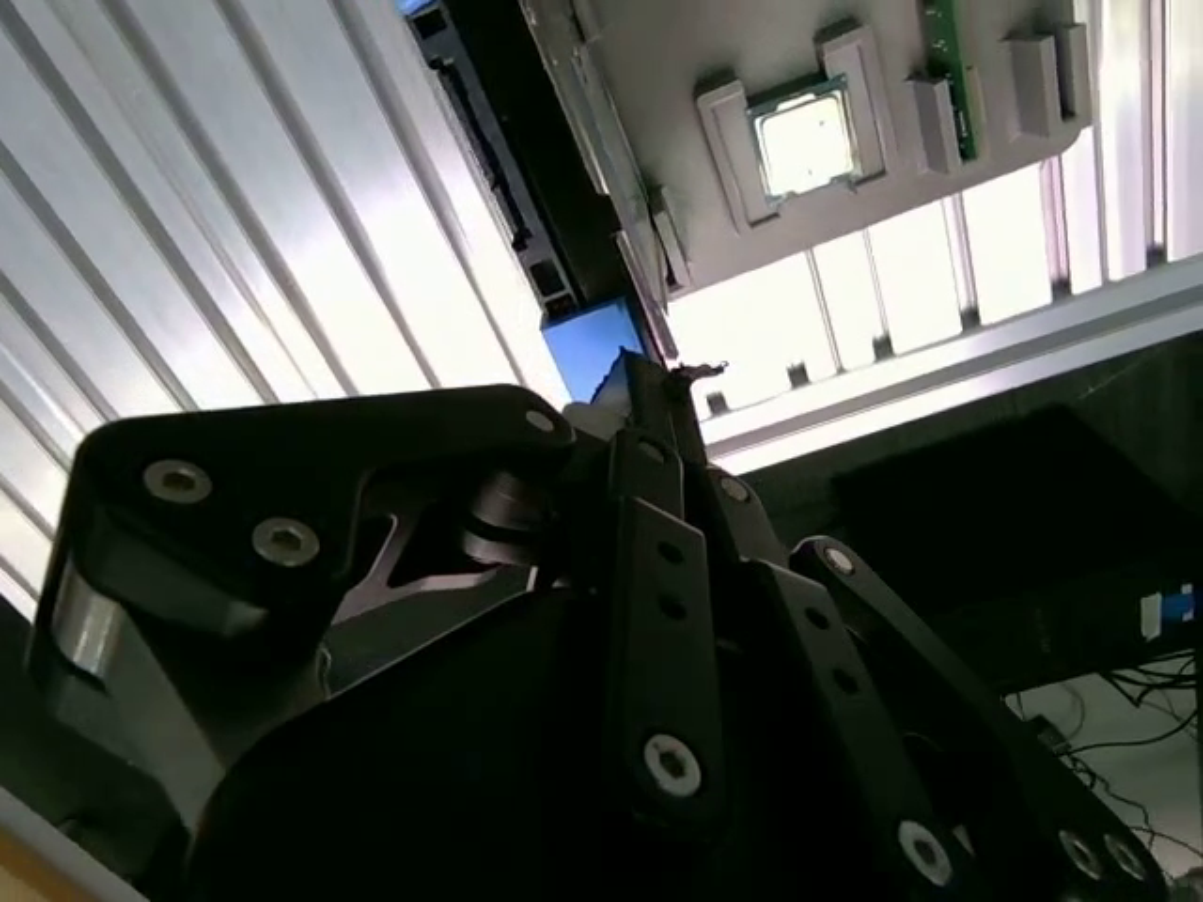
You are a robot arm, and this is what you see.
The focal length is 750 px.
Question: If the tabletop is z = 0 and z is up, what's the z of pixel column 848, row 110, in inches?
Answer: Approx. 0.7 in.

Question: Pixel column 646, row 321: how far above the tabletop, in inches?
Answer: Approx. 6.1 in.

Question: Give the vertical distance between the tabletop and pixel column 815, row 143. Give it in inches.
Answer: Approx. 0.8 in.

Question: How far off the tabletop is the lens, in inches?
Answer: Approx. 12.5 in.

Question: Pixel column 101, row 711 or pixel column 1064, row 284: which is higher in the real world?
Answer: Pixel column 101, row 711.

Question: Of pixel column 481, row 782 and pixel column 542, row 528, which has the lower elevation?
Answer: Pixel column 542, row 528.

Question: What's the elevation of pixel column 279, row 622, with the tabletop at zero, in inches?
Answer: Approx. 10.5 in.

